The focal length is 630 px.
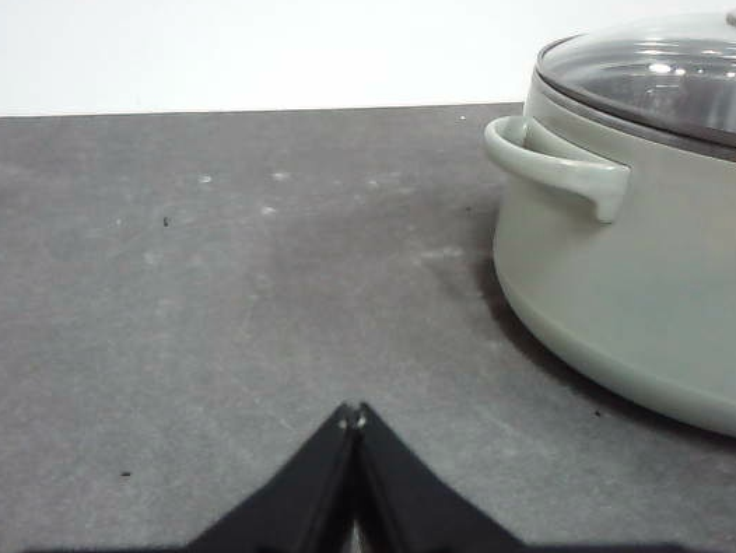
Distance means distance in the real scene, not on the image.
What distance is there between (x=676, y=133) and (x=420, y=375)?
161 millimetres

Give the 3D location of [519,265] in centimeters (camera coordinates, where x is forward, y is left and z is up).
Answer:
(32.6, -7.7, 0.6)

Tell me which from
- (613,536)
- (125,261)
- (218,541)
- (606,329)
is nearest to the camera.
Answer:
(218,541)

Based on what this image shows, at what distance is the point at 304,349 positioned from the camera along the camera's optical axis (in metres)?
0.343

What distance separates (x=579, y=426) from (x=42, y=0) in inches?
24.93

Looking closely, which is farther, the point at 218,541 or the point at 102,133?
the point at 102,133

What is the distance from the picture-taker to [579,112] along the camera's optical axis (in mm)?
277

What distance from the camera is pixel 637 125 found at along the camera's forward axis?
0.254 meters

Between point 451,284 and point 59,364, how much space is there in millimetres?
231

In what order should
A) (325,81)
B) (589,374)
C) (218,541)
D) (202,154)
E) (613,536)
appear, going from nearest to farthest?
(218,541) → (613,536) → (589,374) → (202,154) → (325,81)

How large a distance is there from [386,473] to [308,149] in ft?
1.775

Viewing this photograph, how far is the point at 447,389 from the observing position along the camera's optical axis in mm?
320

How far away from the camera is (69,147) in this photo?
590 millimetres

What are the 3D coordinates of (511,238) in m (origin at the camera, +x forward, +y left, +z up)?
(0.334, -0.075, 0.020)

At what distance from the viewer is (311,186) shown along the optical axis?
1.755ft

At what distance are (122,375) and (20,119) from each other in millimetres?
464

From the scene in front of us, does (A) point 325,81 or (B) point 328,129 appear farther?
(A) point 325,81

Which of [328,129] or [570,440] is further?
[328,129]

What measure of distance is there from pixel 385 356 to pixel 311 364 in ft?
0.133

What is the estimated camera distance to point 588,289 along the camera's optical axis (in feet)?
0.930

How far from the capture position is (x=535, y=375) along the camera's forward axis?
33.2 cm

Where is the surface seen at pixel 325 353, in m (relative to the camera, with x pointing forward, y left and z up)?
(0.340, 0.023, -0.042)

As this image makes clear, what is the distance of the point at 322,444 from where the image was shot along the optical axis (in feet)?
0.352
